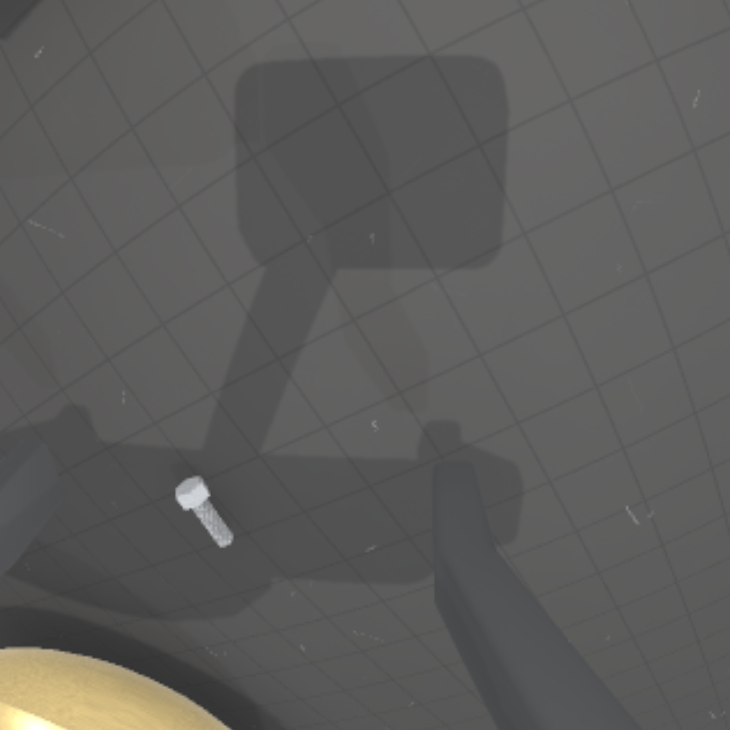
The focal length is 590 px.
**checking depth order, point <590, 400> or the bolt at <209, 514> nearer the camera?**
Point <590, 400>.

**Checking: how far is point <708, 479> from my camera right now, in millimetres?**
158 mm.

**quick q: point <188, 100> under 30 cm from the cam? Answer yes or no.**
Yes.

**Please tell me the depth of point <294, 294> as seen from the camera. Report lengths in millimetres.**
144 mm.

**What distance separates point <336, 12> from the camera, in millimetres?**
112 mm.

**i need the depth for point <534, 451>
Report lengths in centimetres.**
15.8 cm.

